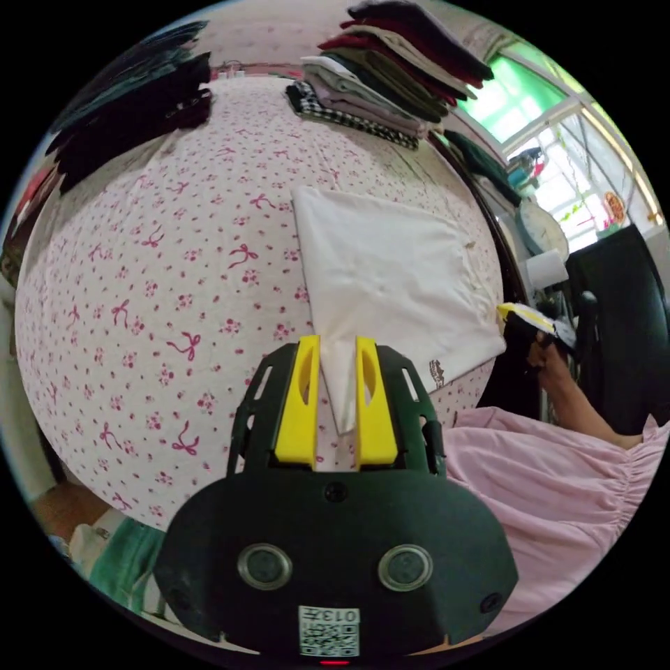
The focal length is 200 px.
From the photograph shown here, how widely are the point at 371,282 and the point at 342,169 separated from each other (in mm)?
272

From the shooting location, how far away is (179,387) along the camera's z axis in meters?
0.167

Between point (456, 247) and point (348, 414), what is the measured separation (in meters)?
0.448

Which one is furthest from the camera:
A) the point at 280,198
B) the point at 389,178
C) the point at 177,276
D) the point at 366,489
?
the point at 389,178

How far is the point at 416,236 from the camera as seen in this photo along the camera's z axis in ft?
1.106

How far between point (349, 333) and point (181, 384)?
20.7 cm

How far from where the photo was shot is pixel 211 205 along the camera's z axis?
0.688 ft

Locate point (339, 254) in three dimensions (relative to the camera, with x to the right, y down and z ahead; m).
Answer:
(0.004, -0.122, 0.265)

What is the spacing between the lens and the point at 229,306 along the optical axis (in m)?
0.205

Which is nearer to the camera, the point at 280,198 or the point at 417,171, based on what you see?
the point at 280,198

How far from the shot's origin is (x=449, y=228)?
15.76 inches

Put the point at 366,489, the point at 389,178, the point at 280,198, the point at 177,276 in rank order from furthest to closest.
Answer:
the point at 389,178 > the point at 280,198 > the point at 177,276 > the point at 366,489

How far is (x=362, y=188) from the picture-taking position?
319 millimetres

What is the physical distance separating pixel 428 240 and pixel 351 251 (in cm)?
20.0

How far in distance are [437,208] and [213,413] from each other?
628 mm

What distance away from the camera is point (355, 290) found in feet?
0.860

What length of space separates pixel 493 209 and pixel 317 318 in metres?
0.898

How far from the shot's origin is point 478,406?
338 millimetres

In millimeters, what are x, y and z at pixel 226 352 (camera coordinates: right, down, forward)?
(-121, 14, 196)

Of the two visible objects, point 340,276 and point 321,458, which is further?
point 340,276

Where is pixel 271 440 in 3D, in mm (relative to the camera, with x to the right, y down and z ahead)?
(-24, 37, 64)

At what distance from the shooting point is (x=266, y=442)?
64 millimetres

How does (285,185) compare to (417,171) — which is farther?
(417,171)
